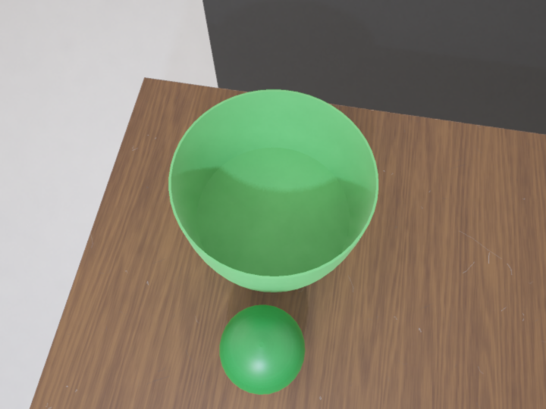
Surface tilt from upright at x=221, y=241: 90°
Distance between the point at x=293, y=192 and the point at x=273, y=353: 16 cm
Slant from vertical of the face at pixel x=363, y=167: 2°
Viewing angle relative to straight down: 22°
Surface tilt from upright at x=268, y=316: 48°
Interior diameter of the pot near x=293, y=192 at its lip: 16 cm
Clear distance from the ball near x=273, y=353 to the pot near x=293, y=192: 1 cm
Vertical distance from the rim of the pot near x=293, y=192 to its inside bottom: 8 cm
